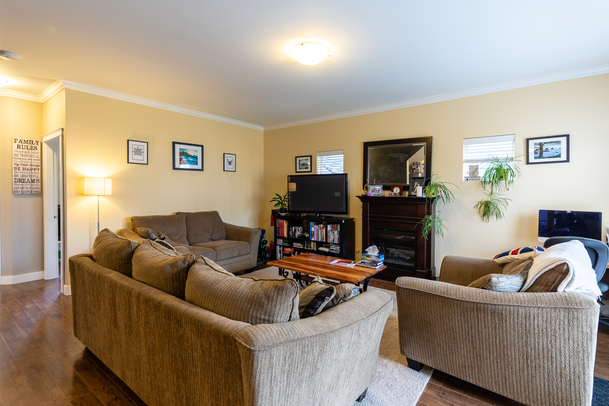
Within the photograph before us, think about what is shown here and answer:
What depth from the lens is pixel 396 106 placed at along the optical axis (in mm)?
4512

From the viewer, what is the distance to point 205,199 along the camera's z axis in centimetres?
515

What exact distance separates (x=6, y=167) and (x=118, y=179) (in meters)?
1.41

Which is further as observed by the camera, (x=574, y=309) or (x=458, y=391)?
(x=458, y=391)

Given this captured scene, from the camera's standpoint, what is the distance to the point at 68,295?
3.63m

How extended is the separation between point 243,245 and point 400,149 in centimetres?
270

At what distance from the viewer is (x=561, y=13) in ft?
7.36

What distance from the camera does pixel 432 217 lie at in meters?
4.10

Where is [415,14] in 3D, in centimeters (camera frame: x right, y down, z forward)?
(82, -139, 226)

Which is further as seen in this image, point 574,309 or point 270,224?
point 270,224

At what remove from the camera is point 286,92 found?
4035mm

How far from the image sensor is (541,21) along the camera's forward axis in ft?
7.72

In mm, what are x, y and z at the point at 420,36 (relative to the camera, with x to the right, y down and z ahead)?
(977, -1401, 2572)

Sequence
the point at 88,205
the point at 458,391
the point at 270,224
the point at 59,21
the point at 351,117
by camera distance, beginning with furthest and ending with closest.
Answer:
the point at 270,224, the point at 351,117, the point at 88,205, the point at 59,21, the point at 458,391

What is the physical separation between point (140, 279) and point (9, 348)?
5.41ft

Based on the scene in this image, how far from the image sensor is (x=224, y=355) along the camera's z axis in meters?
1.18

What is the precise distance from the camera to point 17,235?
411 cm

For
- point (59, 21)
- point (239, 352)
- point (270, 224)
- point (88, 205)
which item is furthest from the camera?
point (270, 224)

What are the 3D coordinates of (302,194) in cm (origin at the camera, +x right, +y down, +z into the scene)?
(-4, -14, 527)

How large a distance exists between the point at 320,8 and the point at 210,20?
848 millimetres

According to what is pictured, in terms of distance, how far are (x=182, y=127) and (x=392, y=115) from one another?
3.25 metres

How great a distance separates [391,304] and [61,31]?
10.7 ft

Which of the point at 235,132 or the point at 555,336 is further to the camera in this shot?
the point at 235,132
